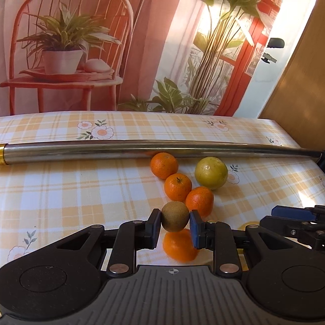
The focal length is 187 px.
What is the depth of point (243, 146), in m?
0.333
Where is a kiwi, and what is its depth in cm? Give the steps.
Position in the image: (175, 216)
Opposite edges: (175, 201), (175, 232)
Span in the image = 232 - 201 = 31 px
Physical span ≈ 2.3 cm
Distance from the camera = focal length · physical span / span in the image = 187 · 2.3 / 31 = 13.9 cm
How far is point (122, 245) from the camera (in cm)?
7.6
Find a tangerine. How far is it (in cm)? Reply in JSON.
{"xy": [180, 246], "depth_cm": 16.9}
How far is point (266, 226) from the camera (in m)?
0.164
